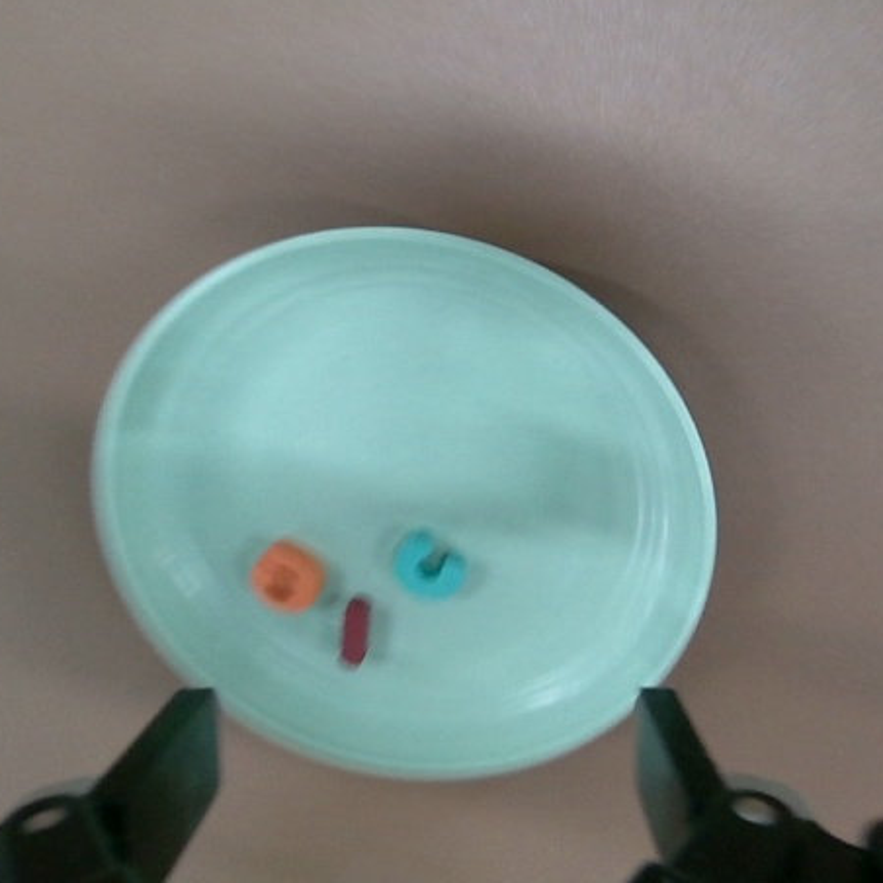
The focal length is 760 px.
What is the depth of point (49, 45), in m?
0.219
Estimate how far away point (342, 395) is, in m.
0.244
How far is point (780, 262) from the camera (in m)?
0.222
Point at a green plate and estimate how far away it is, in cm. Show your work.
Position in the image: (413, 415)
Edges: (94, 504), (714, 504)
Size in pixels = 714 − 94 = 620 px
Physical size ≈ 19.5 cm
Depth = focal length × physical size ÷ size in pixels = 760 × 19.5 ÷ 620 = 23.9 cm
